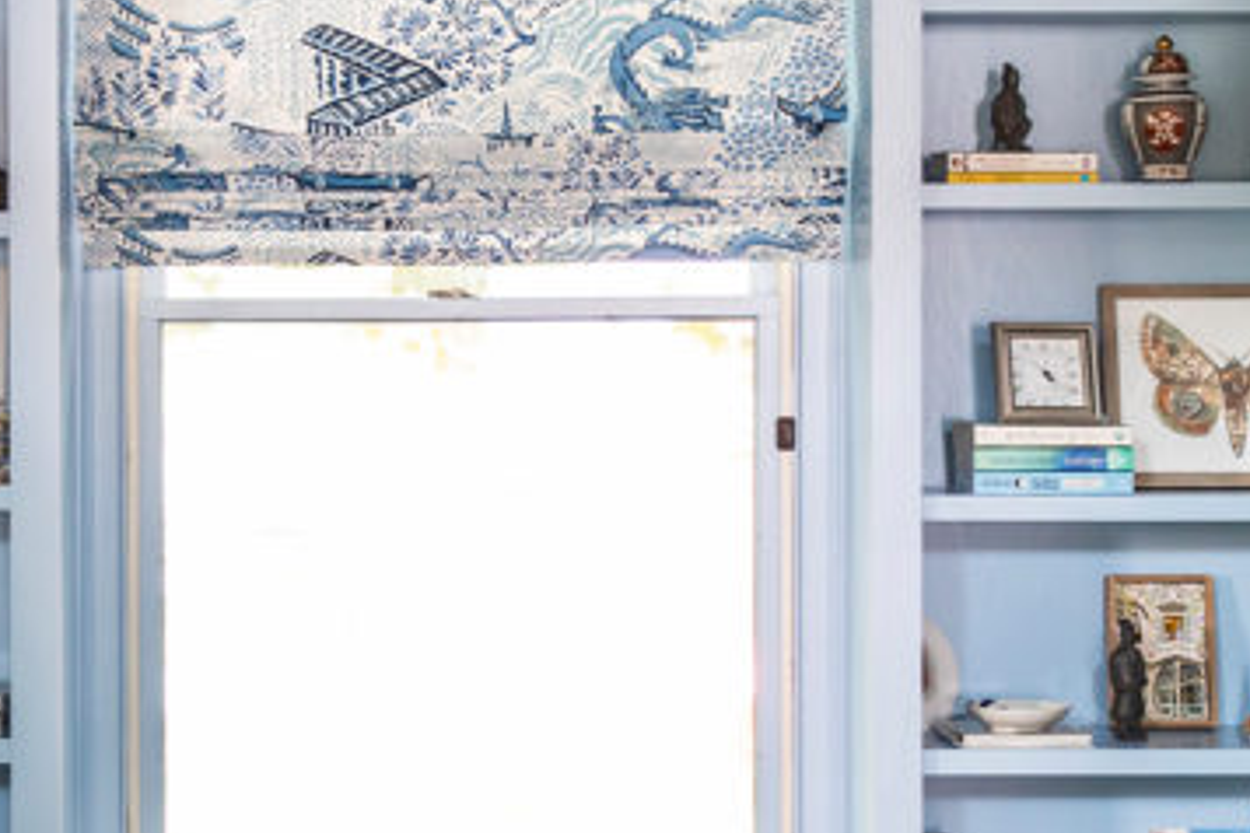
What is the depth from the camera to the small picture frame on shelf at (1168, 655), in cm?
416.4
